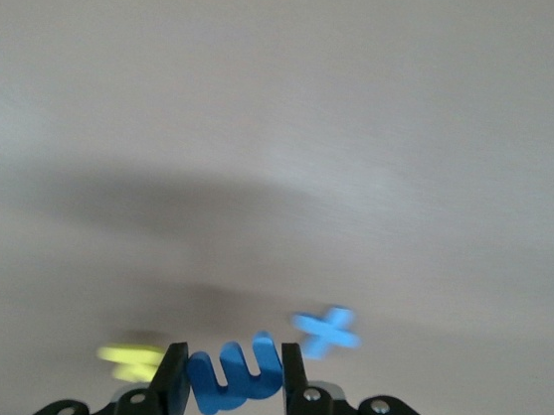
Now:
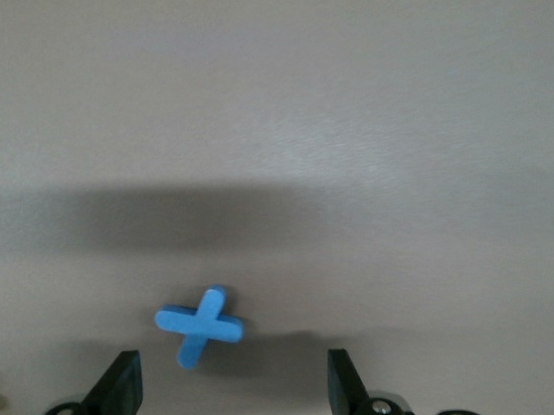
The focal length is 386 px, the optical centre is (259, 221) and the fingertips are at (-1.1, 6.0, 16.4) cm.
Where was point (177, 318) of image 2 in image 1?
[308, 322]
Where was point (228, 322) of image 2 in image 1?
[344, 333]
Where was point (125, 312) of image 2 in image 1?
[269, 308]
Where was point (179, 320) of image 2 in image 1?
[309, 324]
